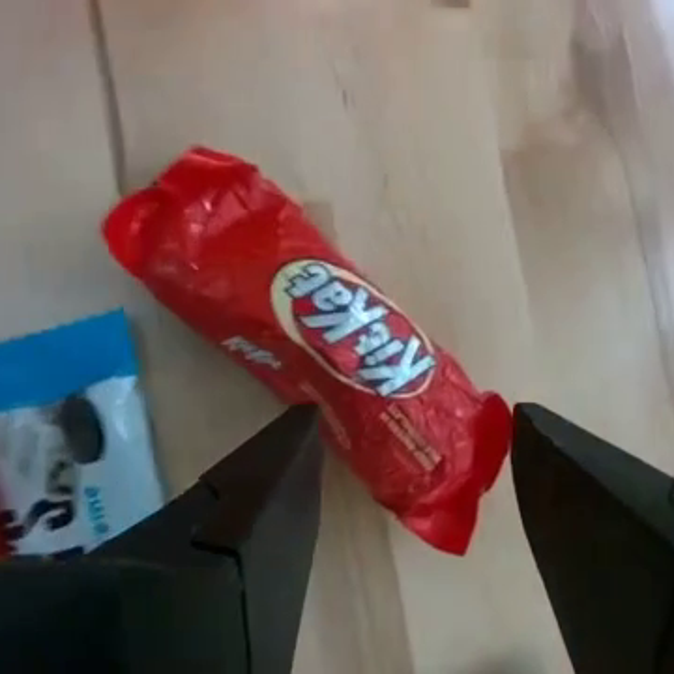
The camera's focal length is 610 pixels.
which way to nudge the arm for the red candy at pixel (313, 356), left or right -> Going by the photo, left.
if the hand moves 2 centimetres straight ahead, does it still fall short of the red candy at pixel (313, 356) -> no
